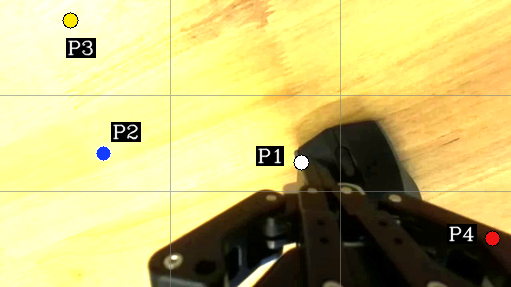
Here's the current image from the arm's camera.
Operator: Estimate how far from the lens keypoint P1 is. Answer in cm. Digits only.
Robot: 15.9
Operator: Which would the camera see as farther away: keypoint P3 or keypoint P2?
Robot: keypoint P2
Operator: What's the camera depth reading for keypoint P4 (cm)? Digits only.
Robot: 9.6
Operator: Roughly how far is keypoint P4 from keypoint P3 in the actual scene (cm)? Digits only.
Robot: 22.1
